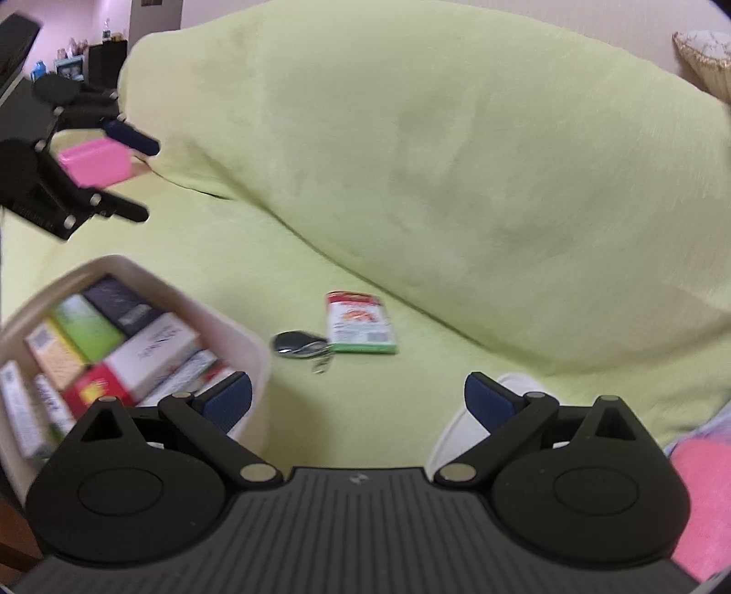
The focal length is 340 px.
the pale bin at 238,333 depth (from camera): 24.5 cm.
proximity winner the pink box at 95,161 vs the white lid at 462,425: The white lid.
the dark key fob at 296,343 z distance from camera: 40.1 cm.
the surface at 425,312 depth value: 48.5 cm.
